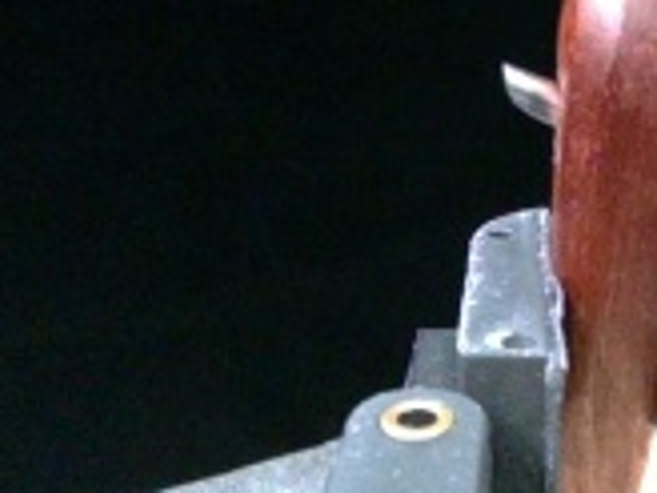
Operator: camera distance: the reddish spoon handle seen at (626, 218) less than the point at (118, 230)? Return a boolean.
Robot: True
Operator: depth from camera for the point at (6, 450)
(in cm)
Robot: 126.8cm
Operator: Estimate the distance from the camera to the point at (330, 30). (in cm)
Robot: 102.0cm
